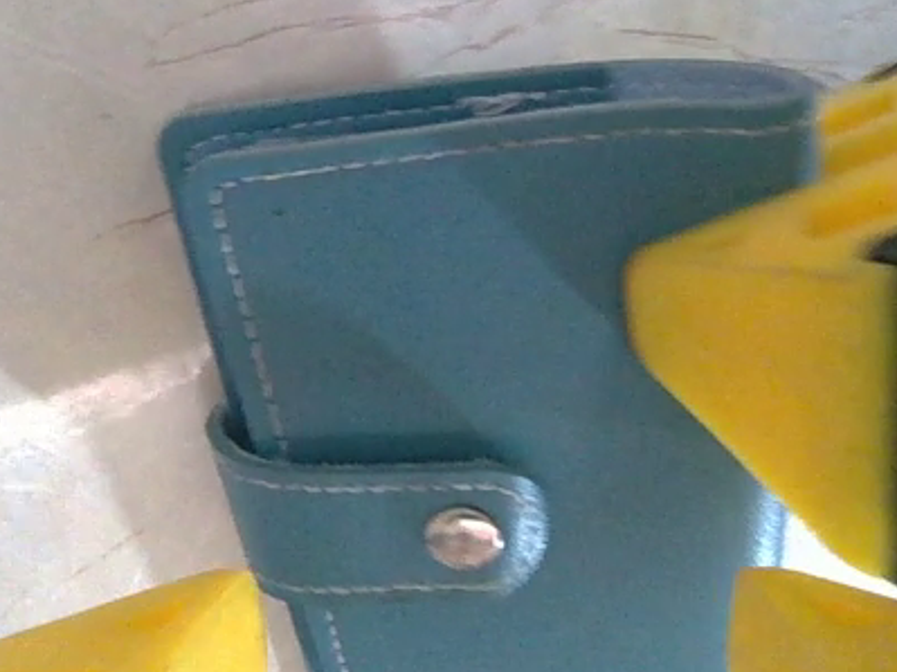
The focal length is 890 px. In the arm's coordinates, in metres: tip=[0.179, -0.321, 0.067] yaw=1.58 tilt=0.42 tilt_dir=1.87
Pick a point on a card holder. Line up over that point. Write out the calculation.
Card holder: at (459, 304)
Going straight down, the gripper lands at: (422, 501)
Offset right in the picture ~ 0.004 m
Offset up in the picture ~ 0.026 m
Picture right, in the arm's axes = (cos(yaw), sin(yaw)) = (cos(1.58), sin(1.58)) = (-0.009, 1.000)
Picture up, in the arm's axes = (-sin(yaw), cos(yaw)) = (-1.000, -0.009)
Move = offset right * picture right + offset up * picture up = 0.004 * (-0.009, 1.000) + 0.026 * (-1.000, -0.009) = (-0.026, 0.004) m
Target = tip + move = (0.179, -0.321) + (-0.026, 0.004) = (0.153, -0.317) m
Distance to move = sqrt((-0.026)**2 + 0.004**2) = 0.026 m
Lined up to begin with (within 0.02 m)? 0.026 >= 0.02, so no
